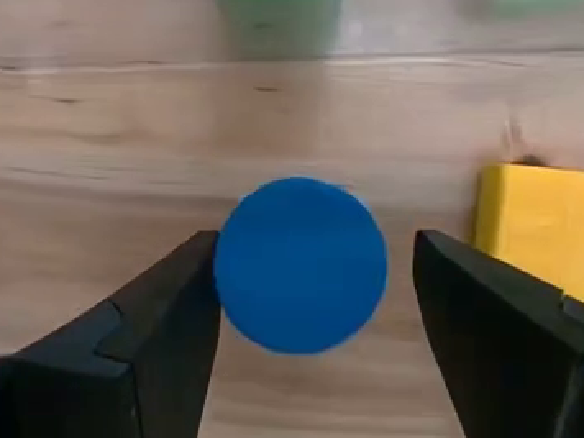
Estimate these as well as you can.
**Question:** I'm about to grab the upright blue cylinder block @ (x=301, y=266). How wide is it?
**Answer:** About 1.2 in

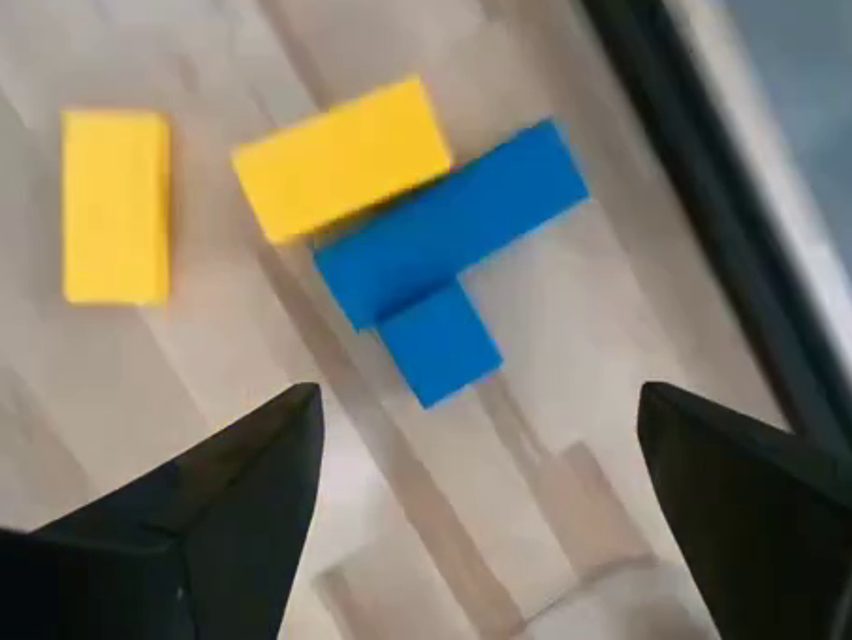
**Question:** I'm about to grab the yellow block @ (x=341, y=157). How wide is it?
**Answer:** About 1.2 in

